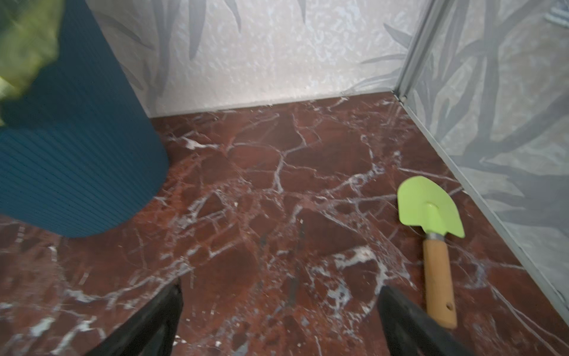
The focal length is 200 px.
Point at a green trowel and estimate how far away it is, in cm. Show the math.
Position in the image: (427, 208)
Edge pixels: (417, 175), (454, 301)
Size in pixels = √((454 − 417)² + (301 − 175)²) = 131 px
True size ≈ 16.4 cm
Distance = focal length × true size ÷ size in pixels = 200 × 16.4 ÷ 131 = 25.0 cm
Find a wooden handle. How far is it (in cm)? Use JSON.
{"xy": [441, 308], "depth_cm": 19.7}
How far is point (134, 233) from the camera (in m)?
0.289
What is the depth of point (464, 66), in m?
0.345
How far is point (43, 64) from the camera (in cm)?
14.8
